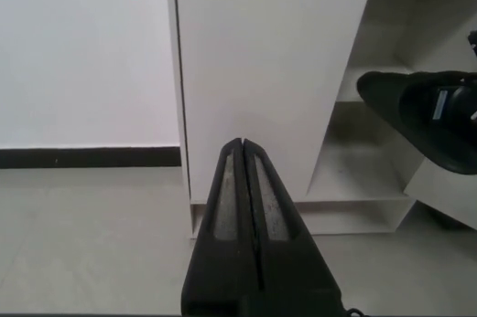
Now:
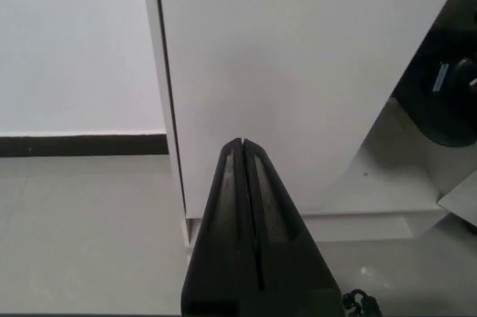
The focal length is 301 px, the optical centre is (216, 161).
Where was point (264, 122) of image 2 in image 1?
[250, 110]
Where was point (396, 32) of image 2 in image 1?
[333, 41]
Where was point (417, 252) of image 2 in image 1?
[394, 241]
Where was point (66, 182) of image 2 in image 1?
[86, 188]
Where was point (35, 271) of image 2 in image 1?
[59, 259]
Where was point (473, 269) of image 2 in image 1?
[444, 254]
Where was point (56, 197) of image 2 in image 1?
[77, 200]
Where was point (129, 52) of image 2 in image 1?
[146, 76]
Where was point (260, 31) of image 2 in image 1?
[243, 41]
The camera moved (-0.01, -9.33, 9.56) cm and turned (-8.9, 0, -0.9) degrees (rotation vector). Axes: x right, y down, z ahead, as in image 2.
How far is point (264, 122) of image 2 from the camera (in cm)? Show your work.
Same point in image 1: (250, 110)
Lens distortion: small
With the camera's turn undone = (250, 110) rotated by (8.9, 0, 0.9) degrees = (253, 61)
Shift in y = 61 - 122 = -61 px
Pixels from centre = 61 - 161 = -100 px
Depth = (focal length * move down - pixels from centre * move ahead) / shift = (301 * (-9.33) - (-100) * 9.56) / (-61) = (-2808.33 - (-956)) / (-61) = -1852.33 / (-61) = 30.4 cm
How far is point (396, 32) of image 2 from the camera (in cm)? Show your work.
Same point in image 1: (333, 41)
Lens distortion: small
With the camera's turn undone = (333, 41) rotated by (8.9, 0, 0.9) degrees = (345, -15)
Shift in x = 345 - 396 = -51 px
Pixels from centre = 345 - 216 = 129 px
Depth = (focal length * move right - pixels from centre * move ahead) / shift = (301 * (-0.01) - 129 * 9.56) / (-51) = (-3.01 - 1233.24) / (-51) = -1236.25 / (-51) = 24.2 cm
